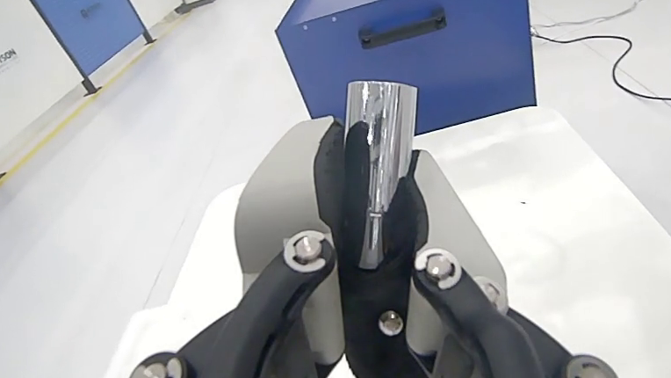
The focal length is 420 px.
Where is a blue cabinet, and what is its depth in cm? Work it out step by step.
Position in the image: (408, 40)
Opposite edges: (291, 69), (527, 5)
Span in pixels = sqrt((527 - 291)**2 + (69 - 5)**2) = 245 px
Physical span ~ 39.9 cm
Depth = focal length * physical span / span in pixels = 420 * 39.9 / 245 = 68.4 cm
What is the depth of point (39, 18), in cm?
347.1
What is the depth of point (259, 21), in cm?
427.9
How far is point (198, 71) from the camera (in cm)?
349.5
